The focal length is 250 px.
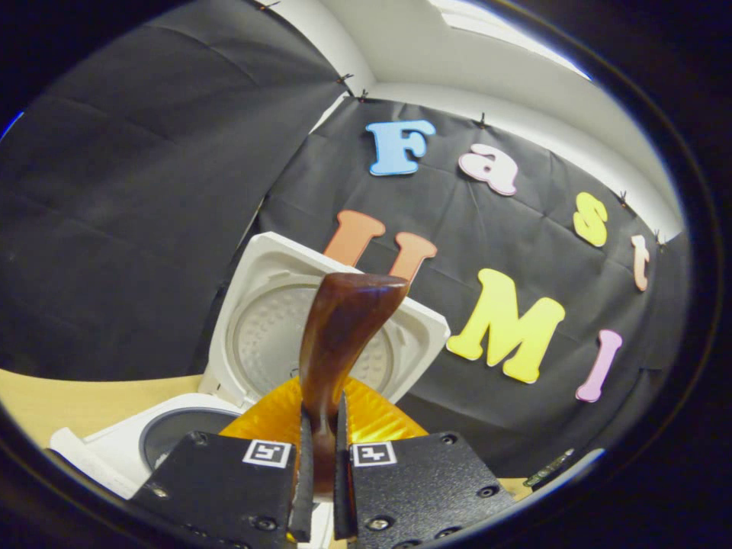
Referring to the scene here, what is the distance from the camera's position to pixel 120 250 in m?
0.367

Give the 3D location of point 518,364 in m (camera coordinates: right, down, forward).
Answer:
(0.453, 0.279, 0.552)

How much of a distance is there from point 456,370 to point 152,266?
0.872 metres

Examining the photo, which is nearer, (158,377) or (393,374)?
(393,374)

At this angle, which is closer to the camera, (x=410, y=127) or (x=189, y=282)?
(x=189, y=282)

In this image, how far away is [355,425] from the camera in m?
0.083

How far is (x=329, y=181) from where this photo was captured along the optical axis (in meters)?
0.738

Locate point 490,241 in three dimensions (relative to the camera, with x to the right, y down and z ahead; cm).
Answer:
(38.2, -11.2, 66.6)

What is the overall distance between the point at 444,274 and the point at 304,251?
1.742 ft

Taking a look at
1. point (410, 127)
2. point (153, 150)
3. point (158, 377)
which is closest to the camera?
point (153, 150)

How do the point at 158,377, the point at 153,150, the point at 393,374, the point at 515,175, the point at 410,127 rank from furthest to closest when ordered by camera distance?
the point at 410,127 → the point at 515,175 → the point at 158,377 → the point at 153,150 → the point at 393,374

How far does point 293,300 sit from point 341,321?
145 millimetres

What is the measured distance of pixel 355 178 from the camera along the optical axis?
29.48 inches

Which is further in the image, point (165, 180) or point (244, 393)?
point (165, 180)

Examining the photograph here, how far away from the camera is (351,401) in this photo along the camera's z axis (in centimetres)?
10.2

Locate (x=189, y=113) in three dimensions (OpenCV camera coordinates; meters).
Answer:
(-0.432, -0.500, 0.377)

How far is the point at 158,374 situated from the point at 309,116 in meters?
1.172

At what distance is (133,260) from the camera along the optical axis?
1.333 ft

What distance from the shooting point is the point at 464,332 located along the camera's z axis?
60.7 centimetres

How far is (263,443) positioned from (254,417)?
29mm

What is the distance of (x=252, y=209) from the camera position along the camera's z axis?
0.675m

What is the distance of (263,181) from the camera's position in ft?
2.202

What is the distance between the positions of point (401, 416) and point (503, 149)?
103.0 cm
